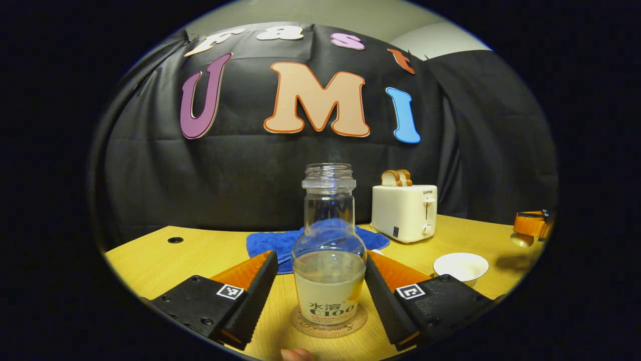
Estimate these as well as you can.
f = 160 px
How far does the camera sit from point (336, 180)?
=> 4.1 in.
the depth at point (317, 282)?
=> 3.7 in.
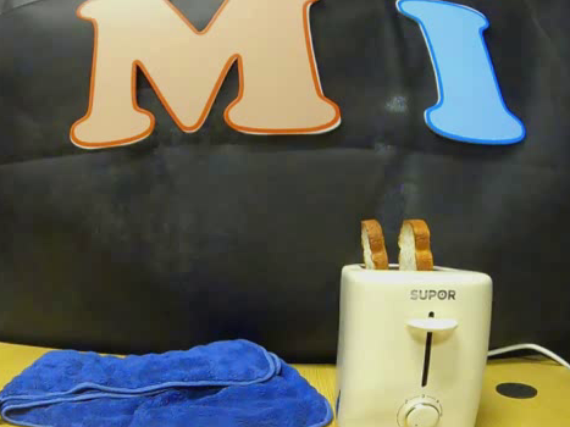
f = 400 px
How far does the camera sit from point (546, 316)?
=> 19.8 in.
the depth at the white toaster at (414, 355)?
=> 11.1 in.
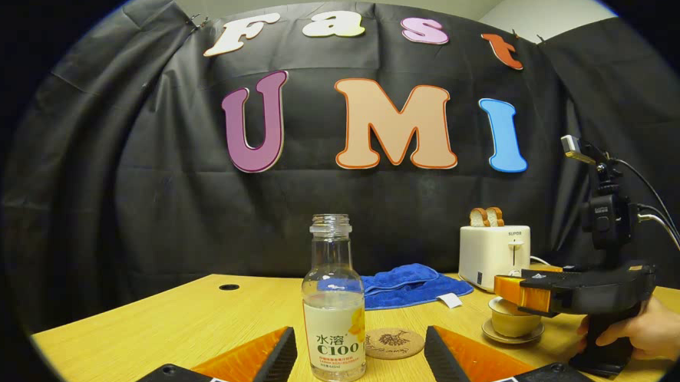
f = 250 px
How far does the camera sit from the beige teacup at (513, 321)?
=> 8.0 in.
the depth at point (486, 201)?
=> 24.8 in.
